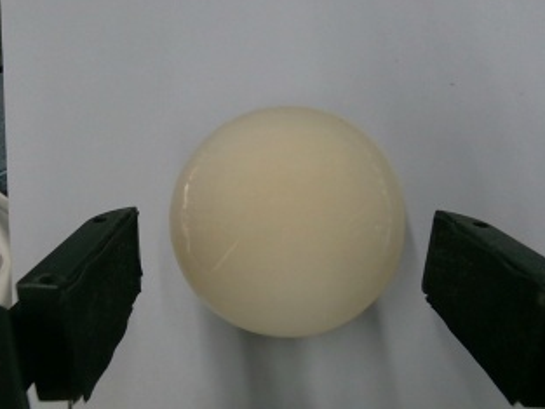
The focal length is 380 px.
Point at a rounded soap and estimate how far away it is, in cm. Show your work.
Position in the image: (288, 214)
Opposite edges: (171, 222), (403, 222)
Size in the image = 403 - 171 = 232 px
Real size ≈ 6.1 cm
Distance = focal length × real size / size in the image = 380 × 6.1 / 232 = 10.0 cm
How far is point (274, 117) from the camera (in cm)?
10.5
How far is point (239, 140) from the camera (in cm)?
10.4
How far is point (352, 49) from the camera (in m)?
0.145
